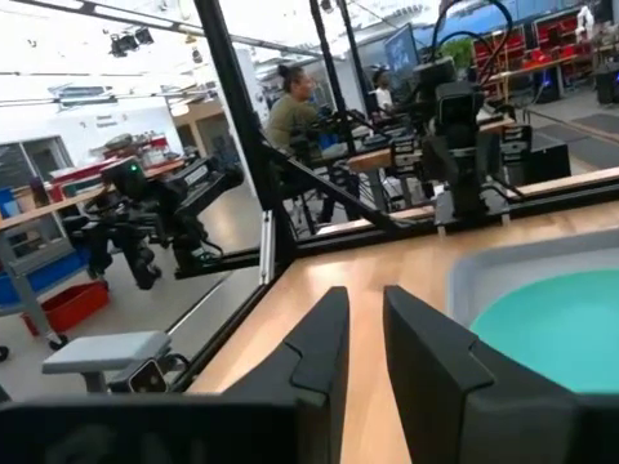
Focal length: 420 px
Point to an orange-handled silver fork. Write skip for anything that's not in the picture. skip
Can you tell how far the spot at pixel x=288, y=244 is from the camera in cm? 80.6cm or so.
